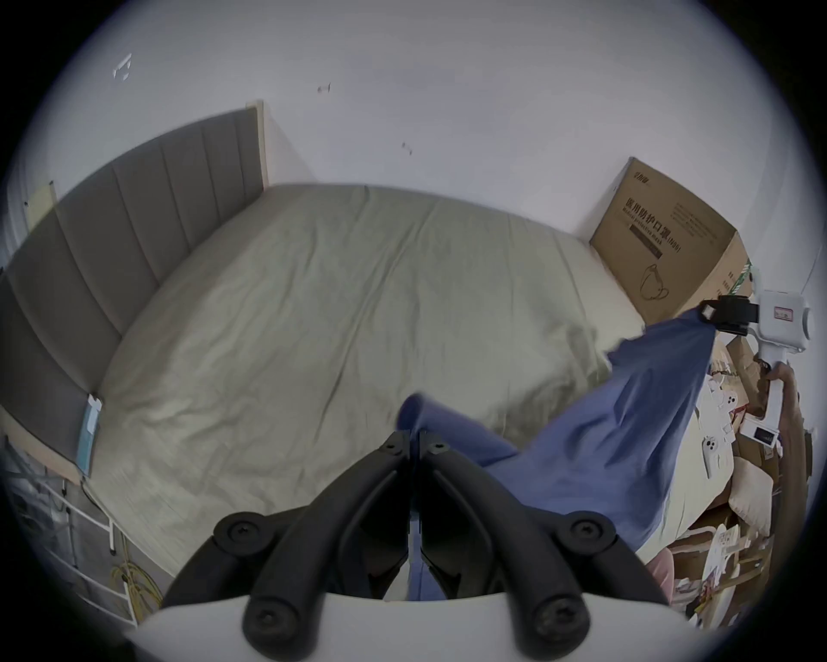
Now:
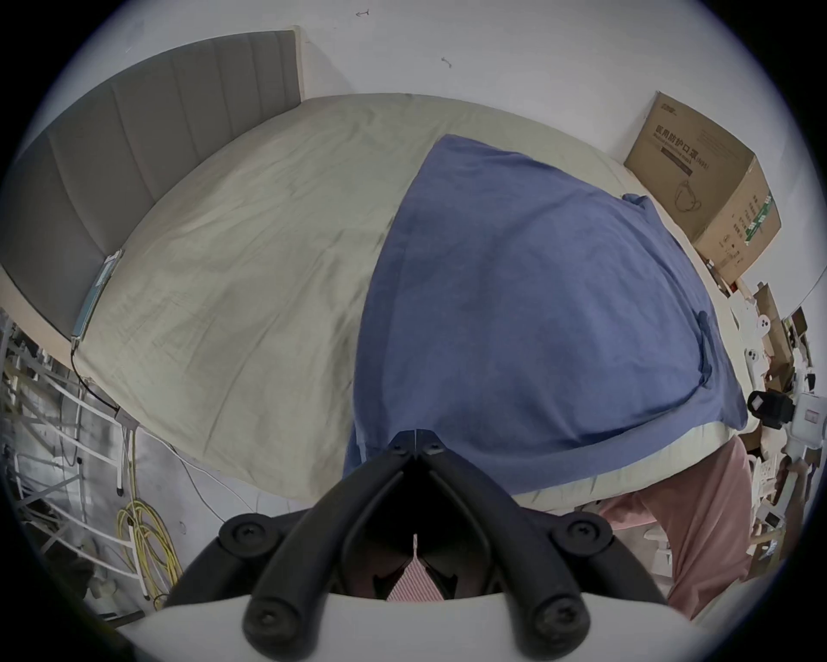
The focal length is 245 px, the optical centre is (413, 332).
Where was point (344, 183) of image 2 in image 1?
[268, 404]
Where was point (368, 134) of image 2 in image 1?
[300, 297]
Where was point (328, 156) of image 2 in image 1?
[258, 345]
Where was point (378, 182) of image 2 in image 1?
[295, 406]
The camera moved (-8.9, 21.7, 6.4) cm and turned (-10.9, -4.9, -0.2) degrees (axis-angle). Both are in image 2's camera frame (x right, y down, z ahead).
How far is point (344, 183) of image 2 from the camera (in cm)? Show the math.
In image 1: (268, 404)
Lens distortion: too large to triangulate
Depth by eye: about 25.0 cm
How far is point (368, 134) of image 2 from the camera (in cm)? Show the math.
In image 1: (300, 297)
Lens distortion: too large to triangulate
Depth by eye: about 34.6 cm
